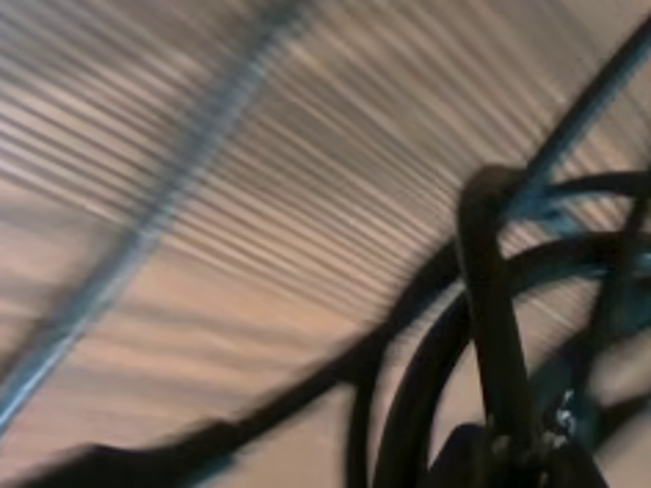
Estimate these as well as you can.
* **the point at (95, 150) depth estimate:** 7 inches
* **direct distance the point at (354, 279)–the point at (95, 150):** 3 inches
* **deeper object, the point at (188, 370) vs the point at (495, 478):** the point at (188, 370)
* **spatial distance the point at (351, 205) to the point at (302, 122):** 1 inch
